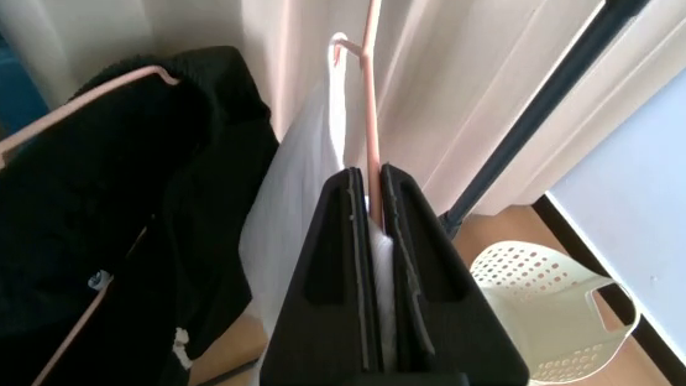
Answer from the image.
Q: is the surface at <533, 298> closer than 0.6 meters to the camera
Options: No | Yes
A: No
Q: is the surface at <530, 209> closer than 2 meters to the camera
Options: Yes | No
A: Yes
Q: is the surface at <601, 157> closer than 0.6 meters to the camera
Options: Yes | No
A: No
Q: is the surface at <555, 261> closer than 0.6 meters to the camera
Options: Yes | No
A: No
Q: is the surface at <564, 293> closer than 2 meters to the camera
Options: Yes | No
A: Yes
Q: is the surface at <682, 250> closer than 0.5 meters to the camera
Options: Yes | No
A: No
